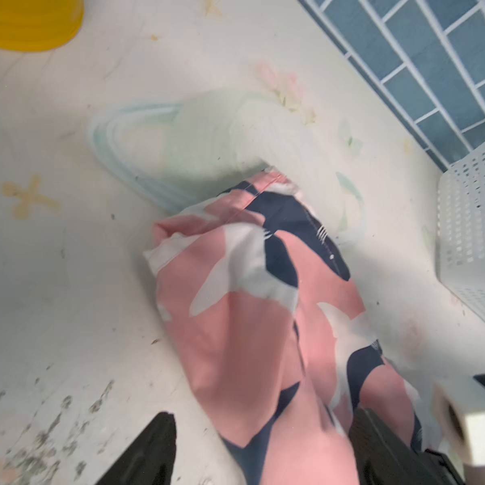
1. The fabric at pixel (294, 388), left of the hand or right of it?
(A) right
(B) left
A
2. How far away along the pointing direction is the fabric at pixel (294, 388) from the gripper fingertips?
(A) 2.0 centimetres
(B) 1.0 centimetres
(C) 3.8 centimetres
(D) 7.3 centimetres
C
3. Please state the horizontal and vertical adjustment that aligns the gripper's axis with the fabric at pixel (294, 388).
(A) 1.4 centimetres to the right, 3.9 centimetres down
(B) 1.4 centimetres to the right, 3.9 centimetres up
A
